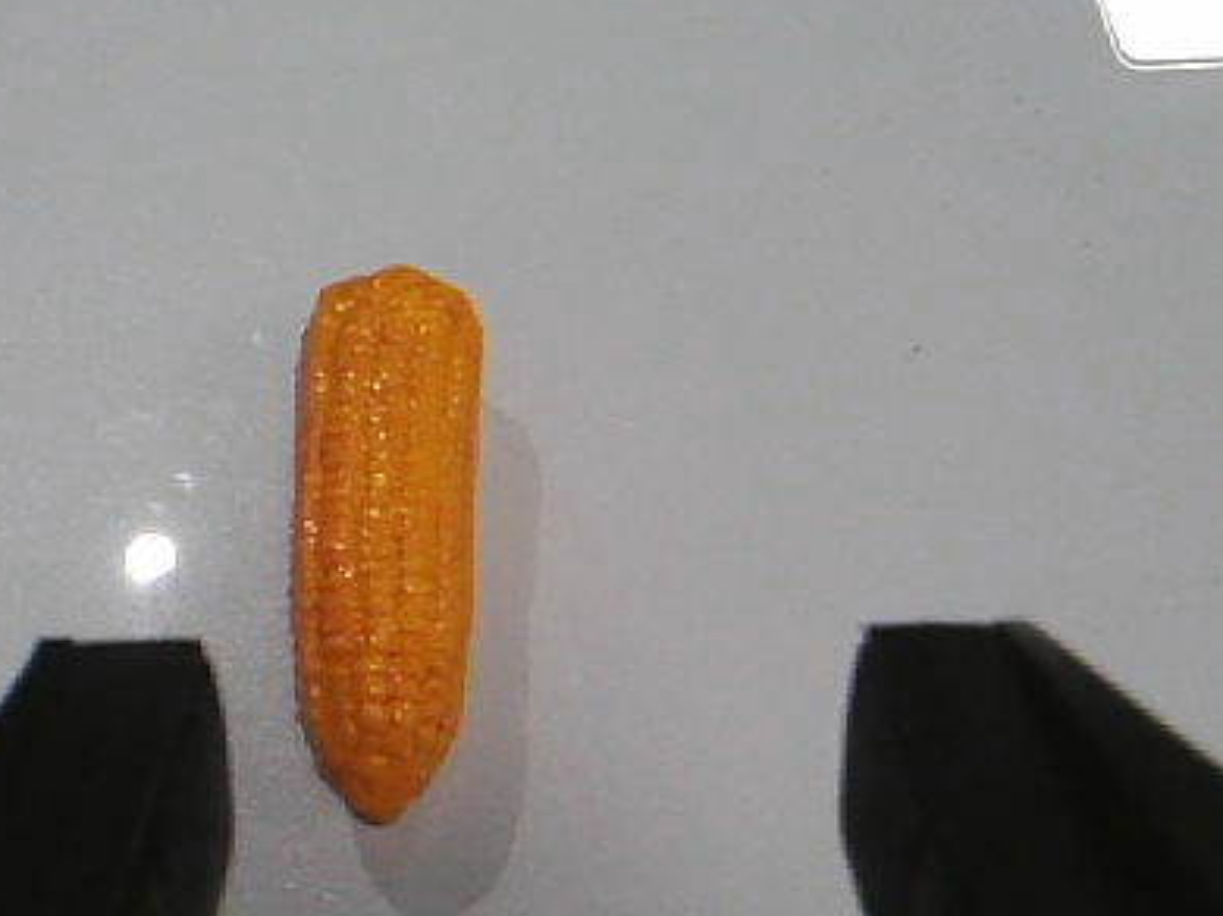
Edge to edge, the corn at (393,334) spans 40 mm.
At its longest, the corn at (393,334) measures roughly 134 mm.
